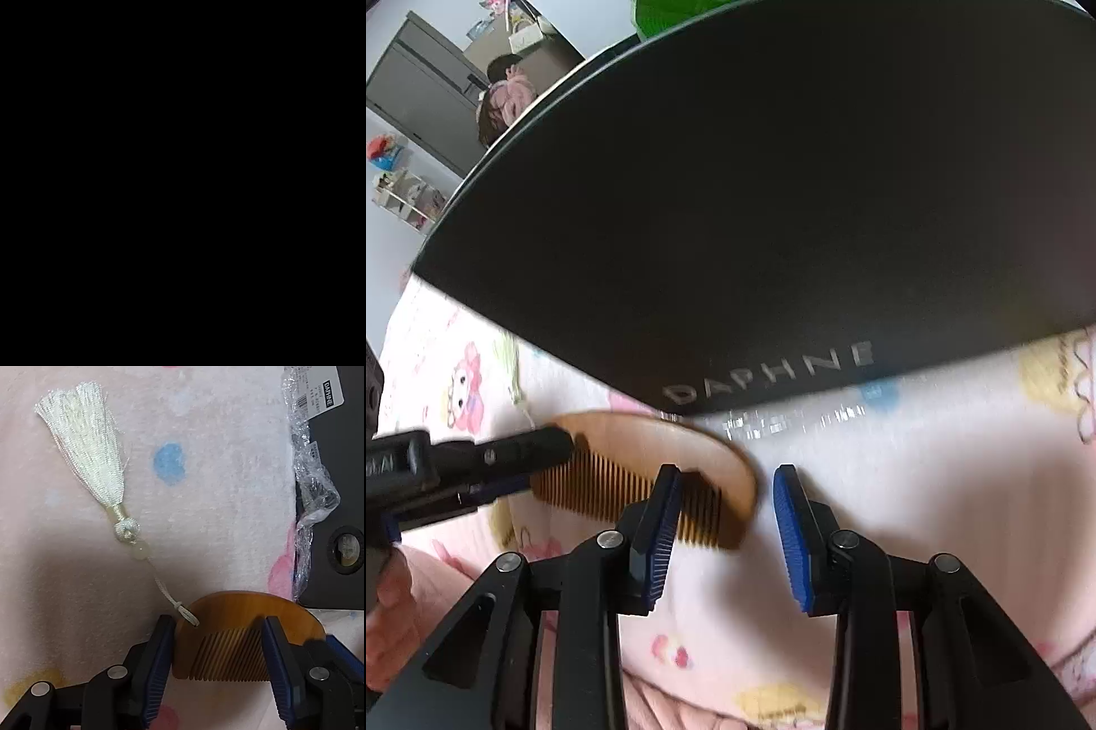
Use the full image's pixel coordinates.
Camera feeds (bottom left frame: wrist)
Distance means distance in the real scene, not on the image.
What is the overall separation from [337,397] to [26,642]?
0.736ft

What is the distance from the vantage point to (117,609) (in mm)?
113

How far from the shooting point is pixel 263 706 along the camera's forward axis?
0.146m

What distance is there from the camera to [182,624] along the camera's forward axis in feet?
0.357

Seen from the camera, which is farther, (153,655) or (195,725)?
(195,725)

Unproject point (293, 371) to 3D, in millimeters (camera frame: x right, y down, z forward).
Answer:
(87, -149, 171)

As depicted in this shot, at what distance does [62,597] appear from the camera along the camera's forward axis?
104mm

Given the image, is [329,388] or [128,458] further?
[329,388]

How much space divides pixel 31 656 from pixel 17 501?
6.6 centimetres

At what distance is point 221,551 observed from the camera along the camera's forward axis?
132 mm

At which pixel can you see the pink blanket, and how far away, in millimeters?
(3,576), 92 millimeters

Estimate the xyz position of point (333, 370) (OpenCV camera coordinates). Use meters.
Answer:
(0.102, -0.130, 0.136)

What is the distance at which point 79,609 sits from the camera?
10.7cm

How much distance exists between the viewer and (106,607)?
0.112 metres

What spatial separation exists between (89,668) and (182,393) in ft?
0.475

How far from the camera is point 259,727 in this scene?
0.148 meters

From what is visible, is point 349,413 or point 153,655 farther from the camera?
point 349,413

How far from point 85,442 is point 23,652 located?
9.6cm

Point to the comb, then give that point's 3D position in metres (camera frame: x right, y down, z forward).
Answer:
(244, 641), at (0.026, 0.040, 0.107)
